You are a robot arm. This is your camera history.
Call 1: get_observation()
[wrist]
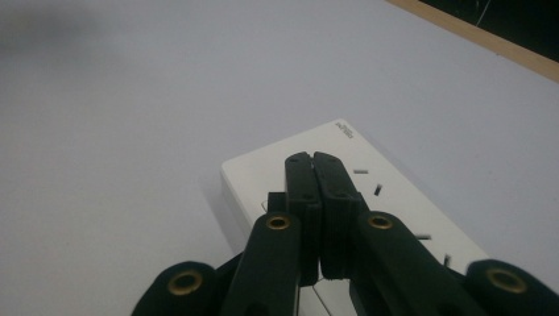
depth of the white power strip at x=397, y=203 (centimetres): 15
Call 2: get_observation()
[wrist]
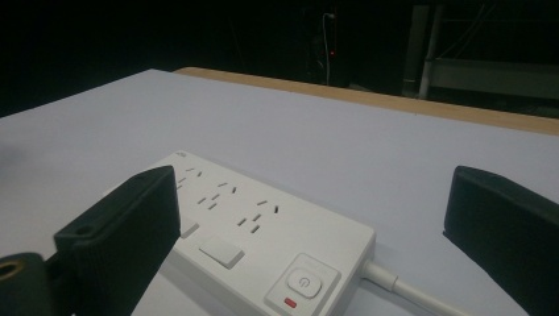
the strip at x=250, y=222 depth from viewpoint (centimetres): 21
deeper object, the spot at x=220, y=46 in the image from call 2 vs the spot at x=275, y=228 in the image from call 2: spot at x=220, y=46 in the image from call 2
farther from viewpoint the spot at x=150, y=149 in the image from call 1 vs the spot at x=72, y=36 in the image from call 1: spot at x=72, y=36 in the image from call 1
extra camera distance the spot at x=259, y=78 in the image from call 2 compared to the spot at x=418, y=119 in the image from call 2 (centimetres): 23
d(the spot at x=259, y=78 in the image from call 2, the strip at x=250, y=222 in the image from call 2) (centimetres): 45
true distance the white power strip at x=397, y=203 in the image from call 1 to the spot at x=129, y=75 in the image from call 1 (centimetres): 24
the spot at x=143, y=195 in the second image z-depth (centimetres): 7
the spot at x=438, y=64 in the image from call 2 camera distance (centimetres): 150
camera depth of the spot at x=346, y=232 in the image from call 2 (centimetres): 19
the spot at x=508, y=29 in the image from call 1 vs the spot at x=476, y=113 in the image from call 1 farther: spot at x=508, y=29 in the image from call 1
